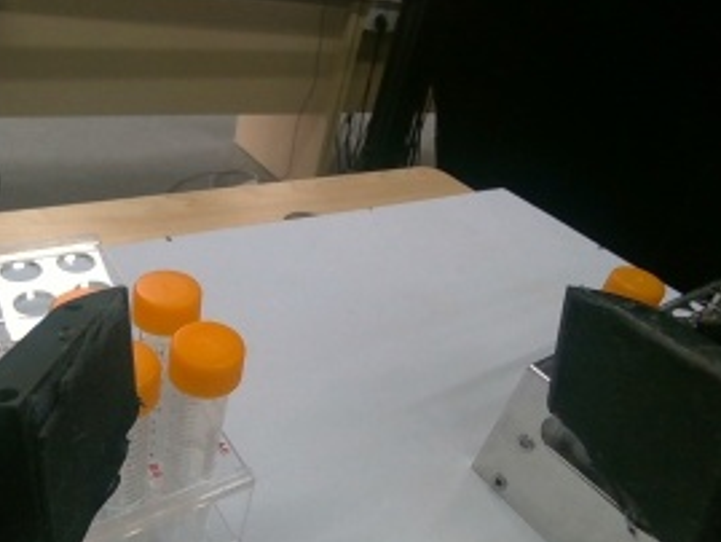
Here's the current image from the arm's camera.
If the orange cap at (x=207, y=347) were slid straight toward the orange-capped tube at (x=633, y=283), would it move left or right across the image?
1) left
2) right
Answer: 2)
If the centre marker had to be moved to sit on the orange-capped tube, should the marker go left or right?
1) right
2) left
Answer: 1)
